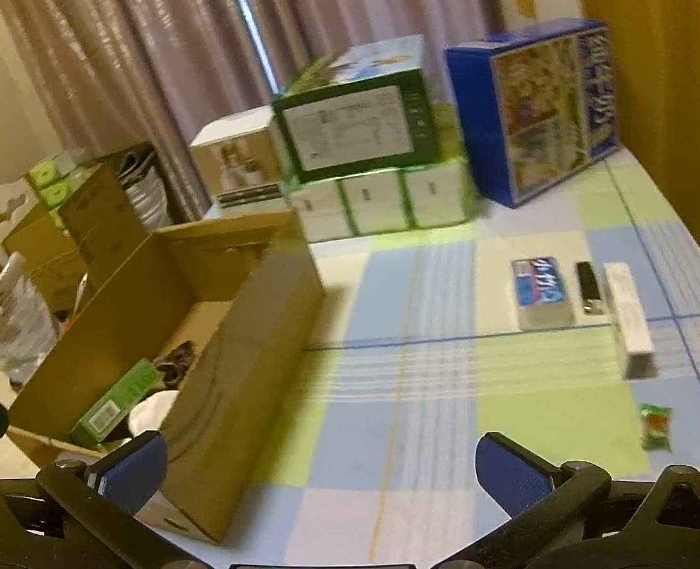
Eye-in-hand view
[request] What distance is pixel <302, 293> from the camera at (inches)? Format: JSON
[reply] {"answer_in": 21.0}
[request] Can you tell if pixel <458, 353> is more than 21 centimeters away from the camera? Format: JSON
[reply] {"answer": true}
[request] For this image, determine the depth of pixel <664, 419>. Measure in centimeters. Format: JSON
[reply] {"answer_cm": 32.4}
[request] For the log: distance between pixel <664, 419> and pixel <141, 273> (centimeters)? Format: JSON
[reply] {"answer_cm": 60.1}
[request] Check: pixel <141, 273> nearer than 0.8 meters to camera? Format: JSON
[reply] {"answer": true}
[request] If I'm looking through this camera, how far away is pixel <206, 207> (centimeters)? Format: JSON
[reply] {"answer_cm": 187.4}
